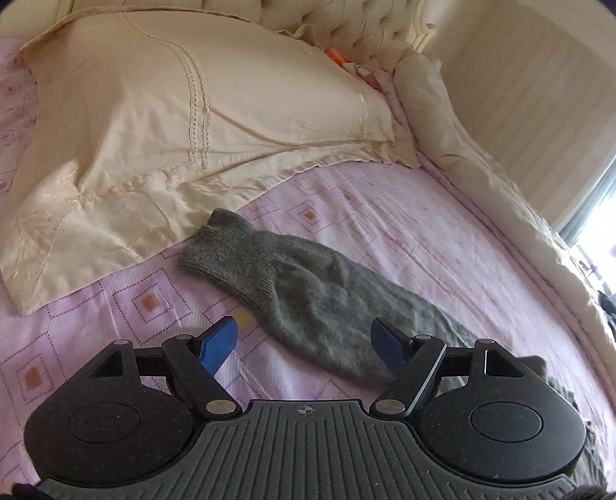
### What's the z-distance of the loose sleeve located at (293, 281) from the camera in centimetres?
19.7

### closer to camera: the surface at (203, 272) or the surface at (269, 246)?
surface at (203, 272)

### Identify whichever of the surface at (485, 308) and the surface at (186, 267) lies farther from the camera.
surface at (485, 308)

### Please report the distance between the lens and the surface at (253, 292). Answer in centimetres.
17.7

### how far away is the surface at (203, 272) from the loose sleeve located at (293, 281)
Answer in centimetres.
6.1

